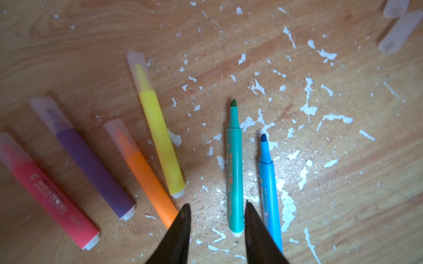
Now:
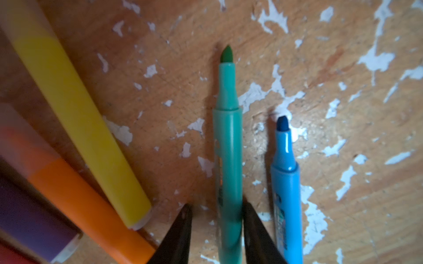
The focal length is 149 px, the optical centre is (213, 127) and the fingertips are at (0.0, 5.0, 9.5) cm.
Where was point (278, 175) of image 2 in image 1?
[261, 166]
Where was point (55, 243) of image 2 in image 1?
[124, 206]
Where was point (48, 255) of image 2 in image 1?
[120, 213]
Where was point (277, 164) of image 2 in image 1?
[261, 160]
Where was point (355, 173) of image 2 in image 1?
[308, 171]
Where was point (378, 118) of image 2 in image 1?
[315, 139]
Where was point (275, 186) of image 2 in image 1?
[261, 174]
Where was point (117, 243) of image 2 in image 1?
[164, 206]
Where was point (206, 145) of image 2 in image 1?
[222, 149]
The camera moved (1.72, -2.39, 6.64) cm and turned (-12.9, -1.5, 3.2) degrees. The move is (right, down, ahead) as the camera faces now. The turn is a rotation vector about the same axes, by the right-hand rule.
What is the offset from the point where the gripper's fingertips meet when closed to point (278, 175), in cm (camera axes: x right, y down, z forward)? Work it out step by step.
In image 1: (261, 166)
Lens distortion: small
With the camera's turn undone = (261, 166) rotated by (12.9, 1.5, -3.2) degrees = (265, 129)
Disparity in y = 129 − 175 = -46 px
Pixels from centre = 129 − 127 = 2 px
Depth = (focal length × move down − pixels from centre × move ahead) / disparity = (149 × (-2.39) − 2 × 6.64) / (-46) = (-356.11 − 13.28) / (-46) = -369.39 / (-46) = 8.0 cm
Right of the camera ≈ 3.5 cm
Down from the camera ≈ 2.4 cm
From the fingertips = (right, down, depth) − fingertips = (3.5, 2.4, 8.0) − (0.0, 5.0, 9.5) = (3.5, -2.6, -1.5) cm
Between the fingers? no
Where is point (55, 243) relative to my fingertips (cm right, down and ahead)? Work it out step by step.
In image 1: (124, 206)
Lens distortion: small
With the camera's turn undone = (124, 206) rotated by (12.9, 1.5, -3.2) degrees = (140, 170)
Disparity in x = 140 − 55 = 85 px
Pixels from centre = 140 − 213 = -73 px
Depth = (focal length × move right − pixels from centre × move ahead) / disparity = (149 × 1.72 − (-73) × 6.64) / 85 = (256.28 − (-484.72)) / 85 = 741 / 85 = 8.7 cm
Right of the camera ≈ -9.3 cm
Down from the camera ≈ 6.4 cm
From the fingertips = (right, down, depth) − fingertips = (-9.3, 6.4, 8.7) − (0.0, 5.0, 9.5) = (-9.3, 1.4, -0.8) cm
Between the fingers? no
